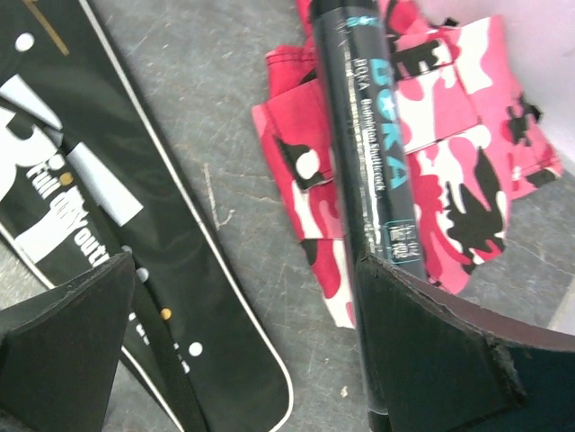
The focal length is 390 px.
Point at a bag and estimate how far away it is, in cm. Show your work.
Position in the image: (4, 89)
Endpoints: (26, 263), (161, 134)
Size in pixels = √((161 - 26)² + (263 - 134)²) = 187 px
Physical size ≈ 16.8 cm
Depth = focal length × physical size / size in pixels = 390 × 16.8 / 187 = 35.0 cm
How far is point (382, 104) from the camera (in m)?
0.327
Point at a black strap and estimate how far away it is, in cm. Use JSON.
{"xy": [179, 389], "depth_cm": 31.9}
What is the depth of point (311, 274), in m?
0.394
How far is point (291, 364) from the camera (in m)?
0.374
